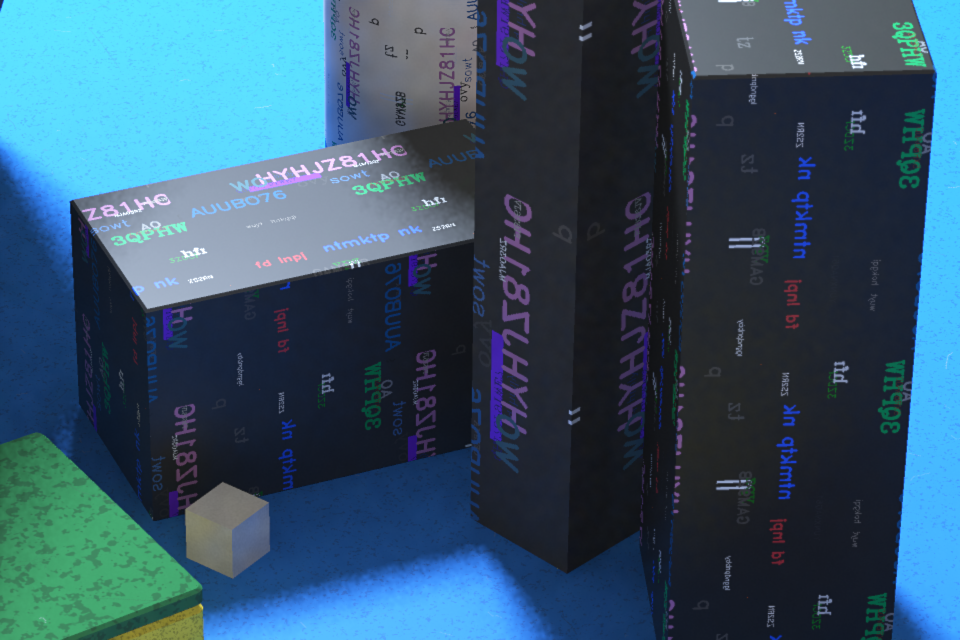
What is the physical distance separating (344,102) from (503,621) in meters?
0.205

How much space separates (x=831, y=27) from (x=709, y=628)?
180 millimetres

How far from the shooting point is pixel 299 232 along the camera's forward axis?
1.259 metres

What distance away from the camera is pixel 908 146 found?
1.104 metres

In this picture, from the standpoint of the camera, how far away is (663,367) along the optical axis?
117.6 cm

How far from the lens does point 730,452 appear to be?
3.781 feet

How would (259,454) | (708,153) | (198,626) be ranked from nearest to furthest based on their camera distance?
(708,153)
(198,626)
(259,454)

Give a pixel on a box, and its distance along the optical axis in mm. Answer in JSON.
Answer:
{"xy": [280, 317], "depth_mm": 1243}

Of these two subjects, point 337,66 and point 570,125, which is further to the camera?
point 337,66

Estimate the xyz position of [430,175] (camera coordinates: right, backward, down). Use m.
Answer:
(-0.015, -1.288, -0.044)

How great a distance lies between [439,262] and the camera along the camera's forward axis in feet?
4.121

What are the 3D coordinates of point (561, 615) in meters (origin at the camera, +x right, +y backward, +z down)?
(0.024, -1.226, 0.085)

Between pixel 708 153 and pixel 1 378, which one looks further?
pixel 1 378

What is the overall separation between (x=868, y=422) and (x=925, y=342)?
0.205 metres

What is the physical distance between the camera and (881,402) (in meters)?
1.147

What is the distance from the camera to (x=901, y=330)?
113.5 centimetres

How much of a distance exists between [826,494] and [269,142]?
352 mm

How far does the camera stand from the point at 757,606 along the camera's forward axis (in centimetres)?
118.1
